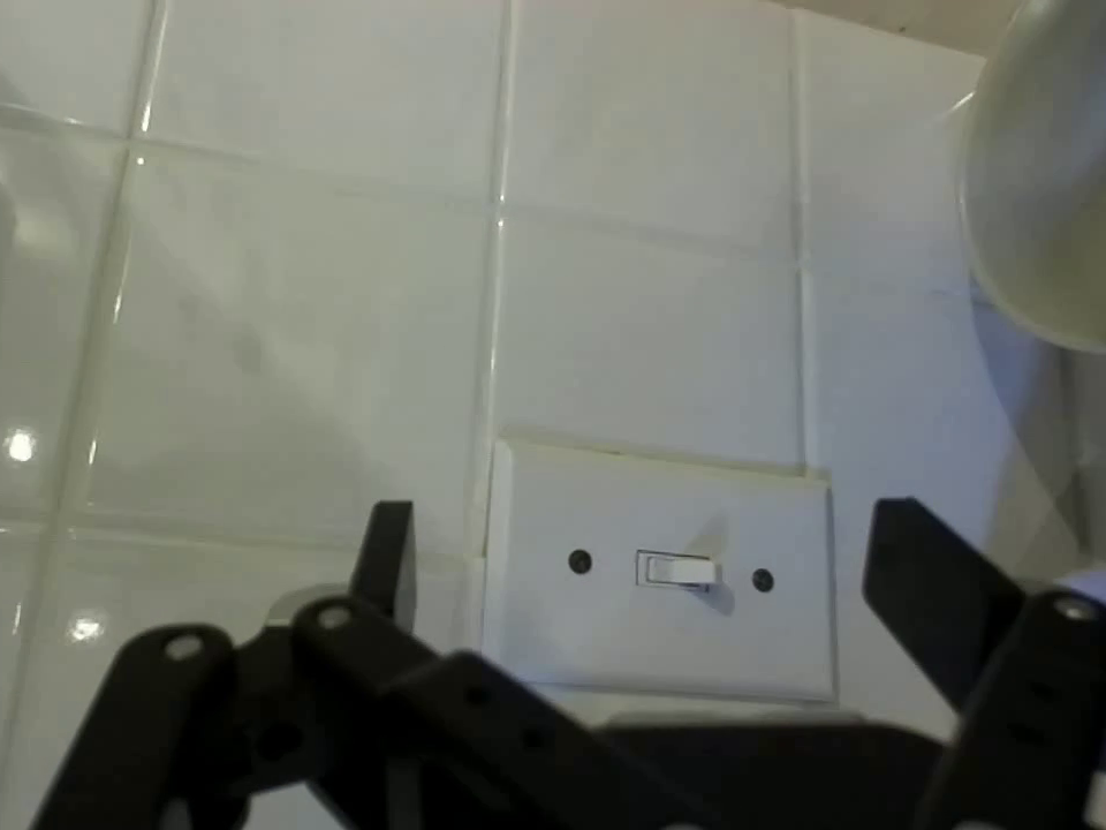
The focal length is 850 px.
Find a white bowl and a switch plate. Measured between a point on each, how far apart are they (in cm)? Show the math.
White bowl: pixel (1067, 117), depth ≈ 28.8 cm
Switch plate: pixel (581, 629), depth ≈ 24.5 cm
Offset across the image ≈ 23.6 cm
Depth offset = 28.8 - 24.5 = 4.3 cm
Straight-line distance = √(offset across the image² + depth offset²) = √(23.6² + 4.3²) = 24.0 cm
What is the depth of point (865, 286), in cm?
30.3
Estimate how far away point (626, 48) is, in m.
0.30
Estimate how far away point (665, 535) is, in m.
0.26
